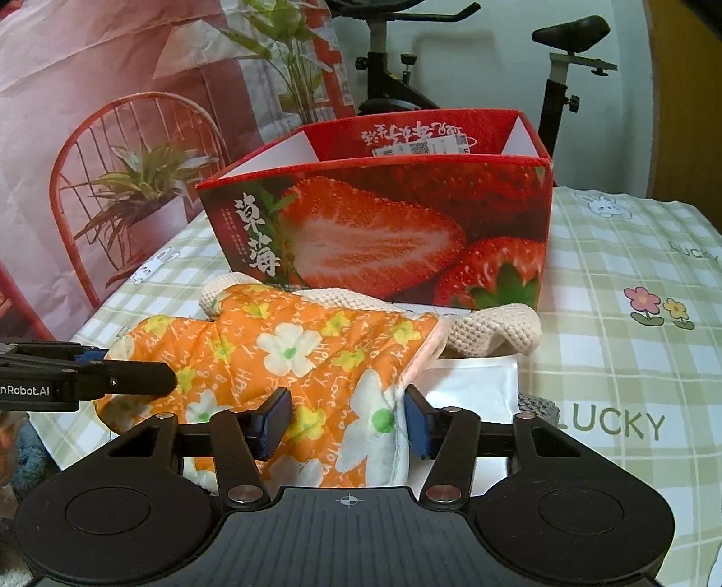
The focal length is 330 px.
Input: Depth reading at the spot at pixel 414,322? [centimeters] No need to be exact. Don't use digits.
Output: Sixteen centimetres.
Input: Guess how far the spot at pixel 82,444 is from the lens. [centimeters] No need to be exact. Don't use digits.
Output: Twenty-four centimetres.
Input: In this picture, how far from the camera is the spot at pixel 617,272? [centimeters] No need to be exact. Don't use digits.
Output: Twenty-six centimetres.
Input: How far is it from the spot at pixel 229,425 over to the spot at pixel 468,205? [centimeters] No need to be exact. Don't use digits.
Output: Twenty centimetres.
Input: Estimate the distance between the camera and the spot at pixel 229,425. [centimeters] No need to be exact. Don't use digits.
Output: Nine centimetres.
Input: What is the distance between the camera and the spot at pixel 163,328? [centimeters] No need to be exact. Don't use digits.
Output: Nineteen centimetres.
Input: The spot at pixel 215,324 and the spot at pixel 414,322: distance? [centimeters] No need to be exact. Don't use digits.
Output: Eleven centimetres.
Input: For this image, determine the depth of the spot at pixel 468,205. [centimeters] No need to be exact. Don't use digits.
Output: Twenty-one centimetres.
